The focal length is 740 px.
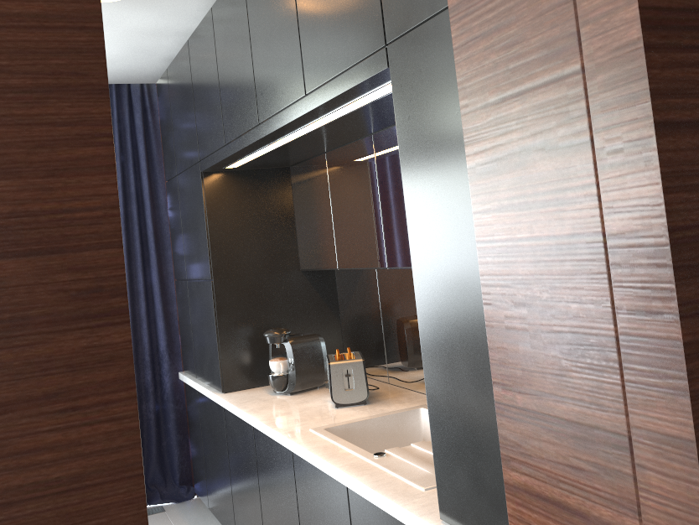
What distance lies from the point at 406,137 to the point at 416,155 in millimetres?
63

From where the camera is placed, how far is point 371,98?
2193 millimetres

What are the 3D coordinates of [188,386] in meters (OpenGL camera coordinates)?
(-0.95, -0.73, -4.45)

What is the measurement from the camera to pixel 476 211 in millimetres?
1299

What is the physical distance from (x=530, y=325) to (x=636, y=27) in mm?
488

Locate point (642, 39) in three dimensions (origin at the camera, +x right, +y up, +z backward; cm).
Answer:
(37, 28, -92)

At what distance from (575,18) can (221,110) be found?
2.39 m

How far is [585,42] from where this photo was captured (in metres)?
1.01

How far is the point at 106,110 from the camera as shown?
25.8 inches

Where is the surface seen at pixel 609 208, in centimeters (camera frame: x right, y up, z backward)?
(35, 7, -101)

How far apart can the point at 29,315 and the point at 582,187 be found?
75cm

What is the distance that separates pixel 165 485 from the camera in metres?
4.61

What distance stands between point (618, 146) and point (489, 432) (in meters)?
0.80

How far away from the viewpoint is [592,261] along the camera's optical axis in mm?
1058

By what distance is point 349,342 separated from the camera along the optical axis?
3.90 m

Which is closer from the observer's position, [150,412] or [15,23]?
[15,23]

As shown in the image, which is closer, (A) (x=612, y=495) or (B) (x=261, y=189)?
(A) (x=612, y=495)

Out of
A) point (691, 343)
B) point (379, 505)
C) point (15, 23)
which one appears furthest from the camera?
point (379, 505)

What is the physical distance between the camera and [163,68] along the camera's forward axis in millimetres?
4184

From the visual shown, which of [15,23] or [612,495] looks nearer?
[15,23]

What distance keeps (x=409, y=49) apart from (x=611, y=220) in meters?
0.85

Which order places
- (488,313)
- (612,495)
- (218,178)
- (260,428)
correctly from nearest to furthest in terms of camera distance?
1. (612,495)
2. (488,313)
3. (260,428)
4. (218,178)

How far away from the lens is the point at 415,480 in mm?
2137
